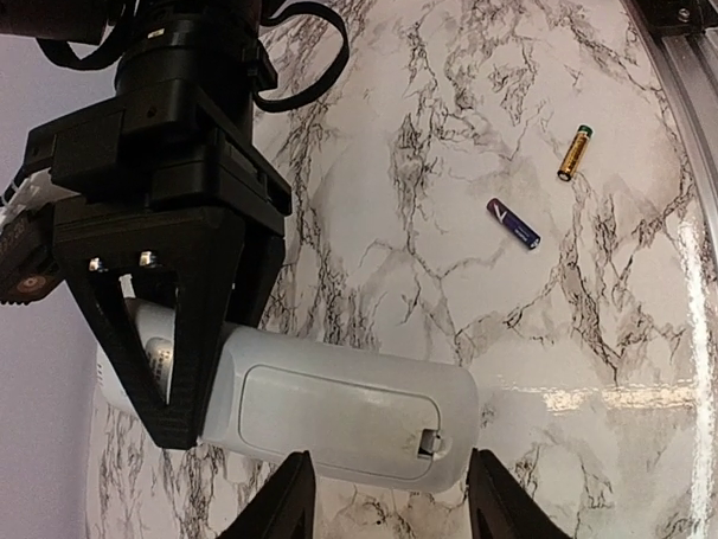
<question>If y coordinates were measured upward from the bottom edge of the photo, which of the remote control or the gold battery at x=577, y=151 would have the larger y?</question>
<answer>the gold battery</answer>
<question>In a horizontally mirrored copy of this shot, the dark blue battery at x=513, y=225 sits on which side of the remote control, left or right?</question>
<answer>left</answer>
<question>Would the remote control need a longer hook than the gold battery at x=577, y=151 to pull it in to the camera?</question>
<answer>no</answer>
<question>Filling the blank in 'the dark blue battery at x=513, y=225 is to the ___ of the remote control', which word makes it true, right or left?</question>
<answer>right</answer>
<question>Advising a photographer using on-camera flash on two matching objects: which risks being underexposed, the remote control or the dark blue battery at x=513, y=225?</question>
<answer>the dark blue battery</answer>
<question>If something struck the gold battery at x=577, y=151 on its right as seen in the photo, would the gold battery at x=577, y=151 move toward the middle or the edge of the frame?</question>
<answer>the middle</answer>
